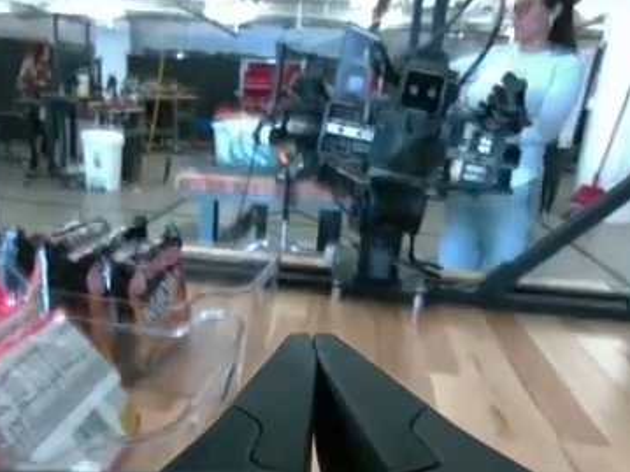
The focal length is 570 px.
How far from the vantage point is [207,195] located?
1.885 metres

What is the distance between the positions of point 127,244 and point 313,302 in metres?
0.288

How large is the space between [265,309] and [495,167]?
1.038ft

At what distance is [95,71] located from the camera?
5.043m

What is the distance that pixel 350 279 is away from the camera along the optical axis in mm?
780

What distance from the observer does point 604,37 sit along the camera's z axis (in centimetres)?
468.1

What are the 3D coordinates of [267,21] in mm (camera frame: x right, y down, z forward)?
(-420, -1849, 4983)

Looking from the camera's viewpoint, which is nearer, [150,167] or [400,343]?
[400,343]

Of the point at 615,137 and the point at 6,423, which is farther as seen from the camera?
the point at 615,137

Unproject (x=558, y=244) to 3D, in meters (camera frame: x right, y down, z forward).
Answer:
(0.306, 0.012, 0.746)

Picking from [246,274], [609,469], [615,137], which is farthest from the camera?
[615,137]

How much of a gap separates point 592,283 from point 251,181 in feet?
3.922

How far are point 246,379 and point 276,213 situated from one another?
1.364 metres

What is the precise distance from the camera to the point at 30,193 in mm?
4757

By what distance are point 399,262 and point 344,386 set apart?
707 millimetres

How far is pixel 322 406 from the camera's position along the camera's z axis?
86 mm

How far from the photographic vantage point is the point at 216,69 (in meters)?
5.060

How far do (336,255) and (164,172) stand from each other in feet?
15.131

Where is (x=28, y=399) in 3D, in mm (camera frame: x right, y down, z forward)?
(-172, 98, 323)

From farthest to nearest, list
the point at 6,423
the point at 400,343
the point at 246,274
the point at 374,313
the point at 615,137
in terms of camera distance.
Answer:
the point at 615,137
the point at 246,274
the point at 374,313
the point at 400,343
the point at 6,423

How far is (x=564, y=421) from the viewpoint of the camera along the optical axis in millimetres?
506

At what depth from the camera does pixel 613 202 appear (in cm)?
72.8
